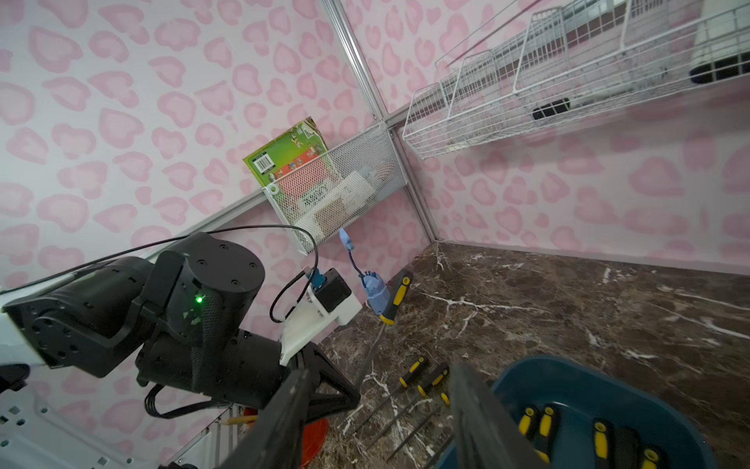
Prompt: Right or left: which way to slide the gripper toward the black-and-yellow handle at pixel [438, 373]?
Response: Right

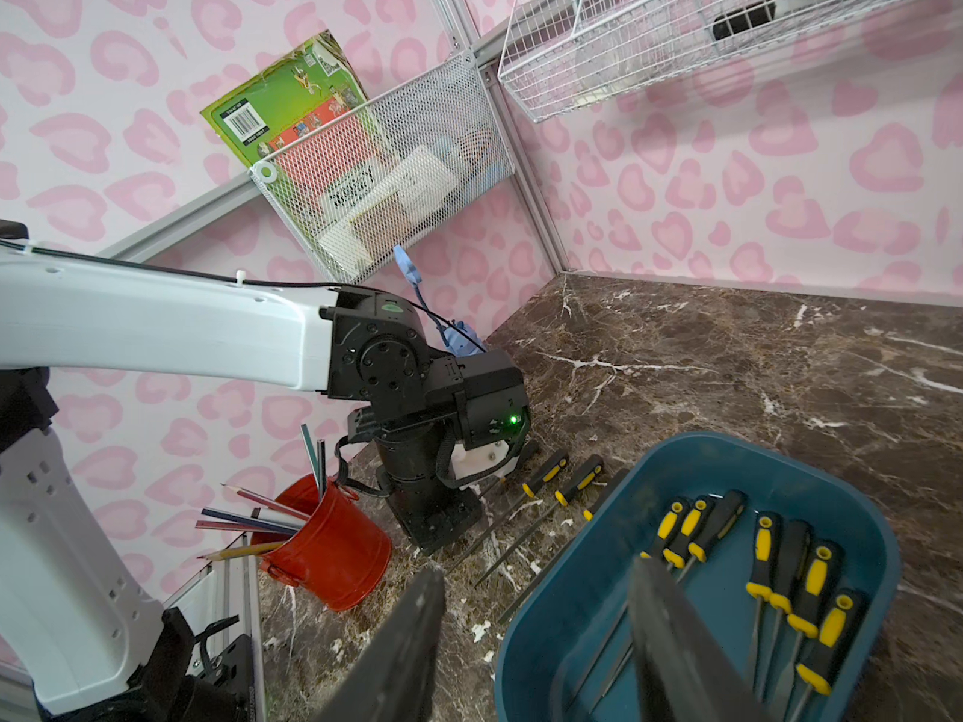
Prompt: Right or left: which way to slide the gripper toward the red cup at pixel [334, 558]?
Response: Left

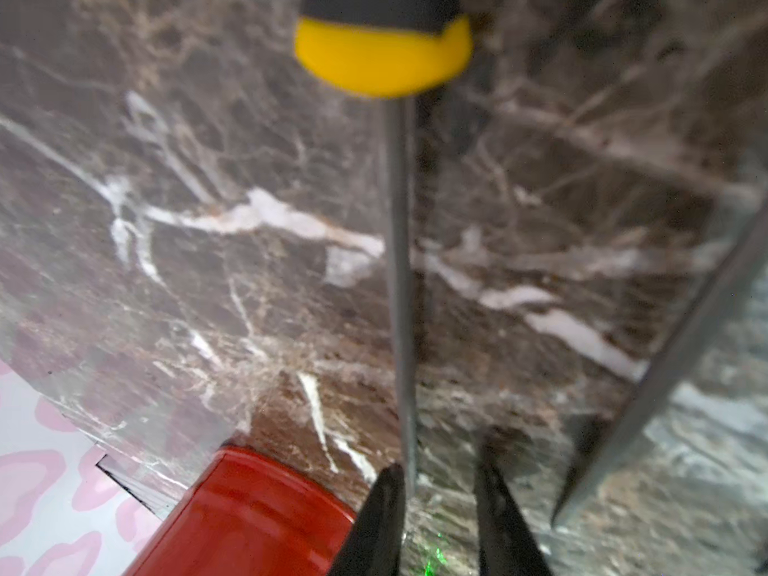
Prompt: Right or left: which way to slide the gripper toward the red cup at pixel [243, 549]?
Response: Left

